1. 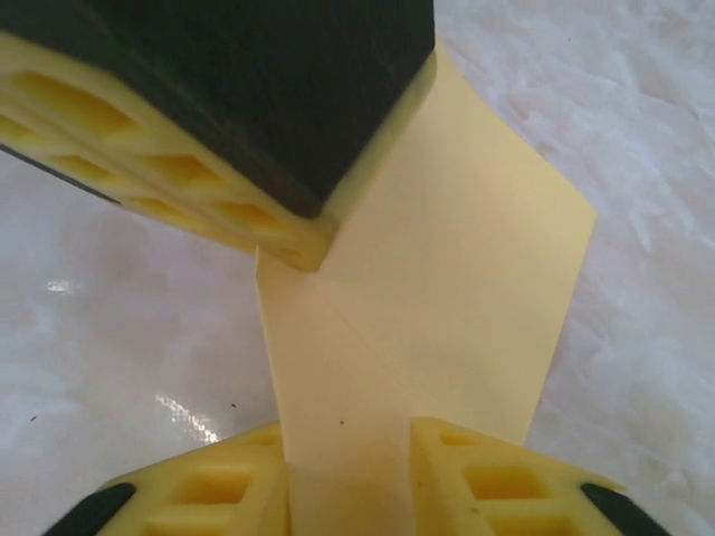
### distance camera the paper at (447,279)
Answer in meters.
0.136

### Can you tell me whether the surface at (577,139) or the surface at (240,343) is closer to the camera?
surface at (240,343)

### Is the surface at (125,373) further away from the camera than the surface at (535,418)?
No.

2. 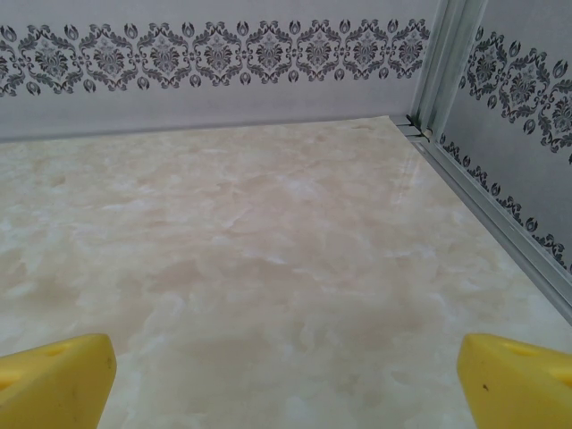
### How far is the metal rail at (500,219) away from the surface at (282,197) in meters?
0.232

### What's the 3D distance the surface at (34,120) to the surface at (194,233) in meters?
0.277

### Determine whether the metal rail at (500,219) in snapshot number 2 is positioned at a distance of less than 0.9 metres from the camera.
Yes.

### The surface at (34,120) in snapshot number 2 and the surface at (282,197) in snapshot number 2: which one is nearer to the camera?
surface at (282,197) in snapshot number 2

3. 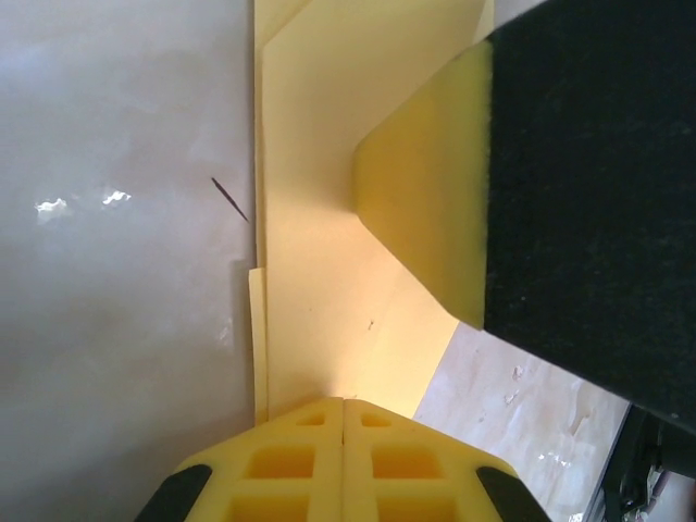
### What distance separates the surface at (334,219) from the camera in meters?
0.095

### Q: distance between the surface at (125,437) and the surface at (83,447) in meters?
0.006

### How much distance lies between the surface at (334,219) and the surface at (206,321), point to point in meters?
0.035

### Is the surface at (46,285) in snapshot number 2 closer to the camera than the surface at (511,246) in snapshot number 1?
No.

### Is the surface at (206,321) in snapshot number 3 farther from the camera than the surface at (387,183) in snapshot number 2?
No.

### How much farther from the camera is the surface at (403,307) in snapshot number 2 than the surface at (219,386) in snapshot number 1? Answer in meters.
0.127

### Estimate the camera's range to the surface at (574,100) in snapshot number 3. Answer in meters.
0.038

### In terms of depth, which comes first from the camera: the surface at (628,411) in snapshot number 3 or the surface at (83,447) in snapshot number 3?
surface at (83,447) in snapshot number 3

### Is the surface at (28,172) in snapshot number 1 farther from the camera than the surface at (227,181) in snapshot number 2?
No.

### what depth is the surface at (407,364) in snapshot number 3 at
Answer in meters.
0.118

